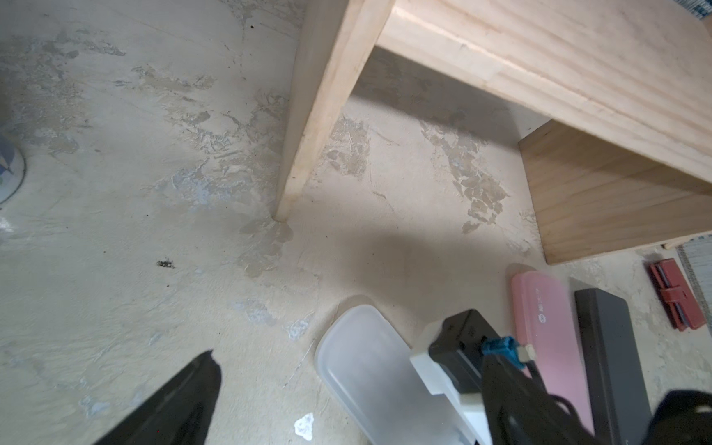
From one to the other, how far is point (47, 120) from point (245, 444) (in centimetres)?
29.4

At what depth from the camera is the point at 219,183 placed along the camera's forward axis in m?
0.260

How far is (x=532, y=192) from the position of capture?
43.3 centimetres

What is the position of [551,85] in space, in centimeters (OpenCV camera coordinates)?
(8.3, -5.5, 11.6)

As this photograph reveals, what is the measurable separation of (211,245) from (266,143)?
0.376 ft

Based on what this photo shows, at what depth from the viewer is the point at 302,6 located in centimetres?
38.1

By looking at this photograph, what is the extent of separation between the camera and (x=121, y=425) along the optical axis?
0.061 meters

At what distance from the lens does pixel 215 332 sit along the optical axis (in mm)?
224

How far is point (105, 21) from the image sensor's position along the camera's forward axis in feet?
0.884

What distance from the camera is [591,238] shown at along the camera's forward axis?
0.353 metres

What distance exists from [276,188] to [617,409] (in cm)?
45.4

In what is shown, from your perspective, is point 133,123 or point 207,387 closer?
point 207,387

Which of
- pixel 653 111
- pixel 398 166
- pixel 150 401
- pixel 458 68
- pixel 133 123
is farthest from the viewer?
pixel 398 166

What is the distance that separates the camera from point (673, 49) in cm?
20.1

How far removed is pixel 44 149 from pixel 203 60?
0.159m

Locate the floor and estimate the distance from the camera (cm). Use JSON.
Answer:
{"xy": [99, 271], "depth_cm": 20.7}

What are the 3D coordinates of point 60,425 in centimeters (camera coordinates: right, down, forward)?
(-18.7, 12.1, 17.7)
